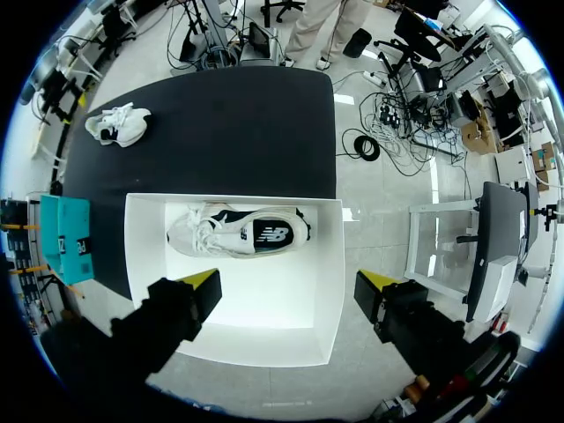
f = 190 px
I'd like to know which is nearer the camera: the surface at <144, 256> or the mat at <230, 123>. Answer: the surface at <144, 256>
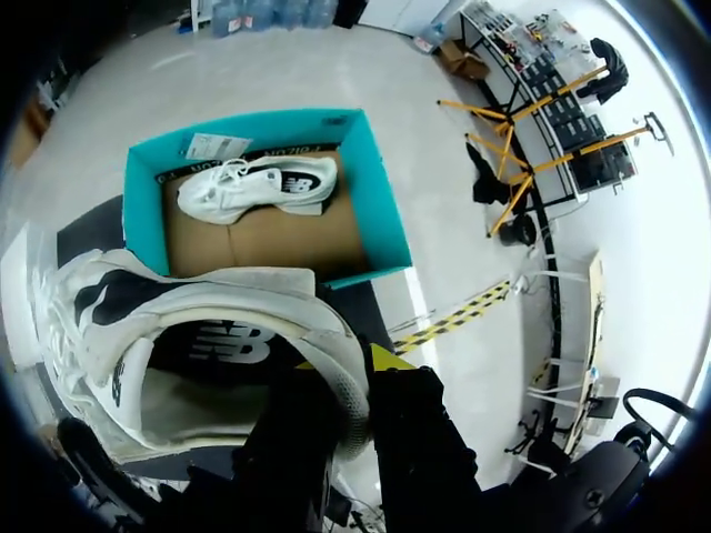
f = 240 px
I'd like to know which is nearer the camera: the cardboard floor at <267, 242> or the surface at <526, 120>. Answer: the cardboard floor at <267, 242>
